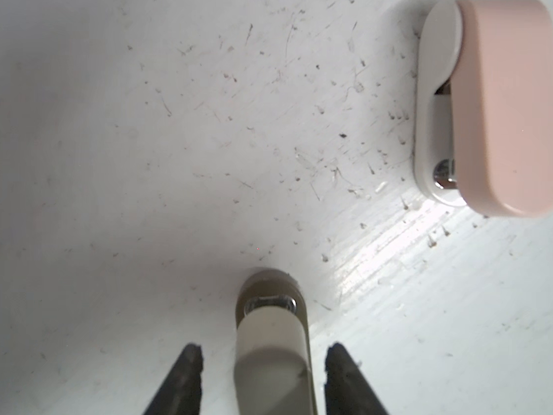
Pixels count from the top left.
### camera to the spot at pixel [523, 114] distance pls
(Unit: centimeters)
approx. 9.3 centimeters

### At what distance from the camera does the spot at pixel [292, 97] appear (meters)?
approx. 0.125 meters

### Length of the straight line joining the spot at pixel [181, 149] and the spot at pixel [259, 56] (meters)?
approx. 0.045 meters

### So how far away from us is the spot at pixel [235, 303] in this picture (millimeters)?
approx. 139 millimeters

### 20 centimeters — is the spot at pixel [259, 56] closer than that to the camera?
yes

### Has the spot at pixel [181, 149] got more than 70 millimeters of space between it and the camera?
yes

